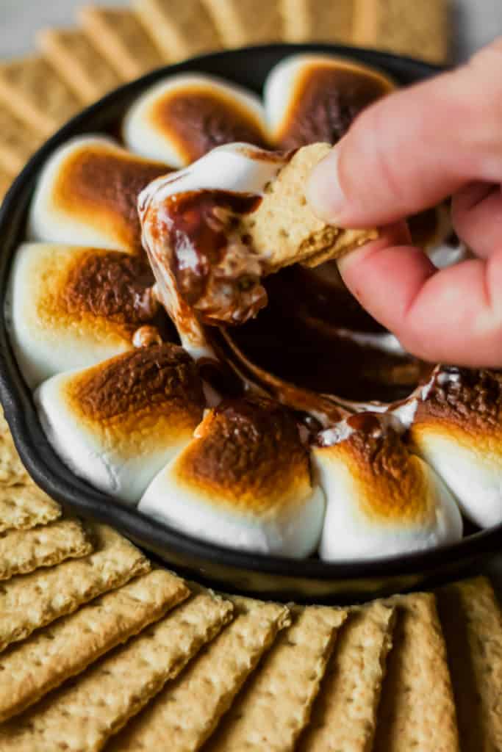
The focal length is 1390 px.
Operator: Work out how far the toasted marshmallow located at [242, 482] is from the camera's viewpoint. No need to be exact.
Robot: 30 centimeters from the camera.
Operator: Work out how far the broken graham cracker located at [296, 219] is from the camera's viewpoint. No need to be exact.
Robot: 30 centimeters from the camera.
Operator: Work out how far the spot at pixel [177, 277] is from the camera's viewpoint. No need to be exact.
Robot: 30 centimeters from the camera.
Operator: Work out how far the spot at pixel [296, 97] is from the camera's viewpoint. No need to be exact.
Robot: 36 centimeters from the camera.
Operator: Work out how far the spot at pixel [6, 388] is from the camera's viewpoint. No need to be exact.
Robot: 31 centimeters from the camera.
